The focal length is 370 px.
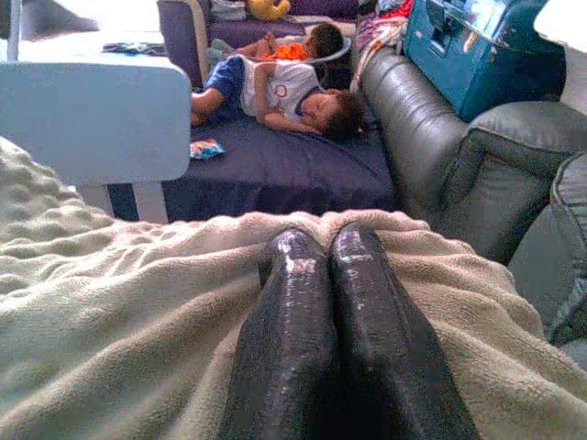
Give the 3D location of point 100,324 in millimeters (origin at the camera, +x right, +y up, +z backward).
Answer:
(-49, -27, -94)

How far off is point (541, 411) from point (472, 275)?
4.8cm

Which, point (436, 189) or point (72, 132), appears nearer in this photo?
point (72, 132)

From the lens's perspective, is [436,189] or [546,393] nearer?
[546,393]

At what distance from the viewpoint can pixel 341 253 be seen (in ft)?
0.28

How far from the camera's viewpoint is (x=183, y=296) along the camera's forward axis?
102 mm

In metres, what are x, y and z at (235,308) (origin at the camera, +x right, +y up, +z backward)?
(-0.016, -0.025, -0.102)

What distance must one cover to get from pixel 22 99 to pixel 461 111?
0.87 m

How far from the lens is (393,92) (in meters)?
1.16

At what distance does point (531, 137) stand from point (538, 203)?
0.378ft

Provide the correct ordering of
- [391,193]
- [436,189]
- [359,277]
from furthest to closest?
[391,193], [436,189], [359,277]

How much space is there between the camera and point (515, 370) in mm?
79

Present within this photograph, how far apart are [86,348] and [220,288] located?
36 mm

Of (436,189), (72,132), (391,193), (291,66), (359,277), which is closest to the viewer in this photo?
(359,277)

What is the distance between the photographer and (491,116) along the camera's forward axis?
2.364 feet

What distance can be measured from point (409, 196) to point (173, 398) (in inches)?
39.11

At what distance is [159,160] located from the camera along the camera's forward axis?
58.3cm

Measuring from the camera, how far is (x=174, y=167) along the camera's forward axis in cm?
58.6

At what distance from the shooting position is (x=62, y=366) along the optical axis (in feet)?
0.30

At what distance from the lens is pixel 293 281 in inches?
2.74

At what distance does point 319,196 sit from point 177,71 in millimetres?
574

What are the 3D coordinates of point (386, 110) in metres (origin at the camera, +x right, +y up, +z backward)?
(0.290, 0.337, -1.160)

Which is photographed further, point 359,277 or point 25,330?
point 25,330
